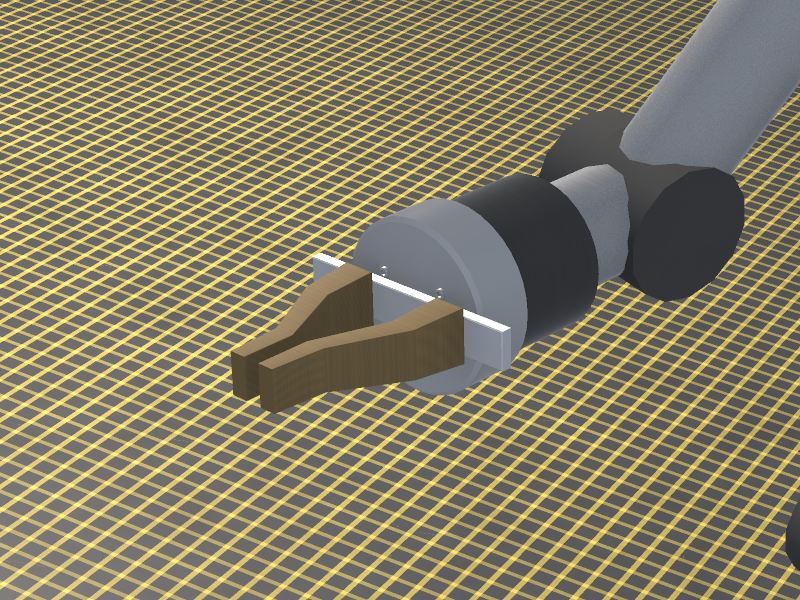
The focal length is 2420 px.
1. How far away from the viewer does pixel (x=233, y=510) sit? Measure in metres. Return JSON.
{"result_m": 1.50}
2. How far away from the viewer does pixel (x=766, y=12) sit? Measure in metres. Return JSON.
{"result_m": 1.08}
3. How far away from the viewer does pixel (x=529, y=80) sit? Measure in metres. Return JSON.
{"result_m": 2.24}
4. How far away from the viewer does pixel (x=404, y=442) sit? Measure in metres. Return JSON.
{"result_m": 1.61}
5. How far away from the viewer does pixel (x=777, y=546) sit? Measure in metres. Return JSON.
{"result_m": 1.54}
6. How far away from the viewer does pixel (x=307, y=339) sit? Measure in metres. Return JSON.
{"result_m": 1.02}
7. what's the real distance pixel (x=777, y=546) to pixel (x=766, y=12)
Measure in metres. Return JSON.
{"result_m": 0.55}
